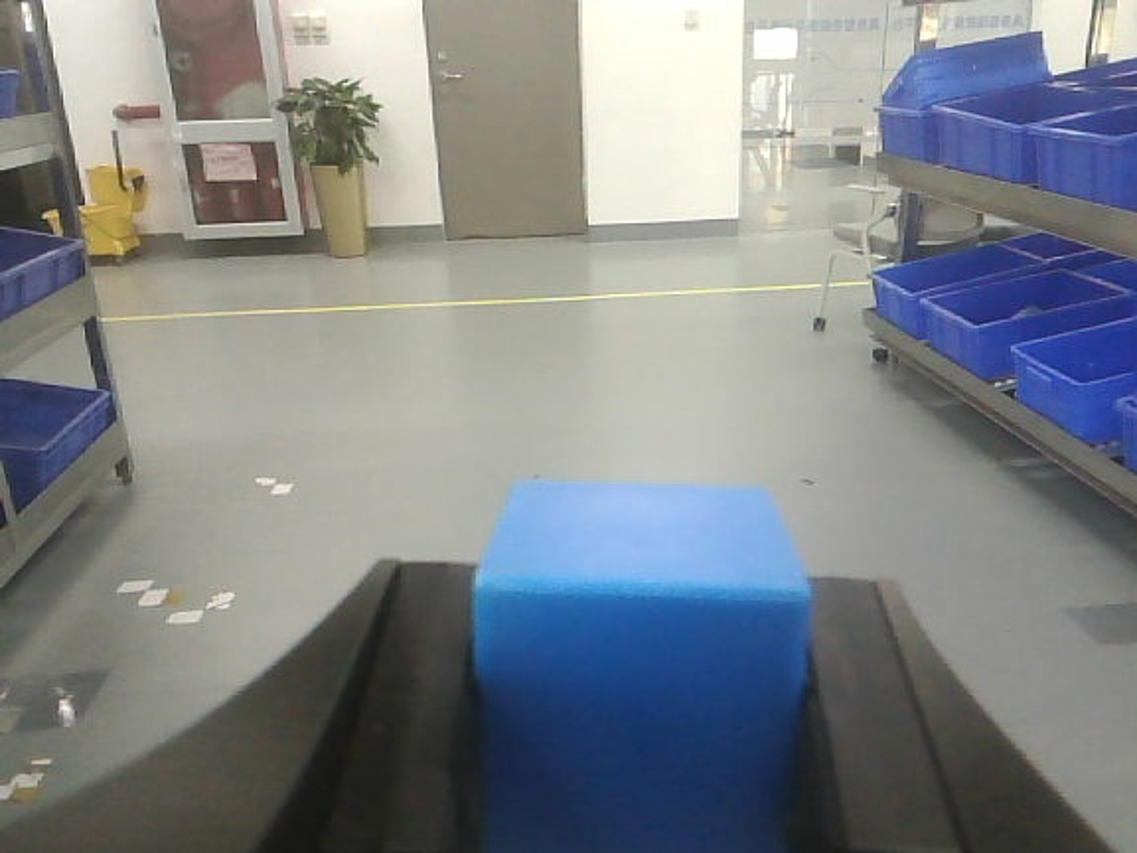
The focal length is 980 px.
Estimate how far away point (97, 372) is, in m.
2.618
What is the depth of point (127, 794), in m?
0.072
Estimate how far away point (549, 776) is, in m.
0.098
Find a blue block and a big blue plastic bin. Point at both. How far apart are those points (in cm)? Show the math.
Blue block: at (642, 611), depth ≈ 9.3 cm
Big blue plastic bin: at (1076, 384), depth ≈ 215.8 cm
Offset in the image plane ≈ 103.8 cm
Depth offset = 215.8 - 9.3 = 206.5 cm
Total distance = √(offset in the image plane² + depth offset²) = √(103.8² + 206.5²) = 231.1 cm
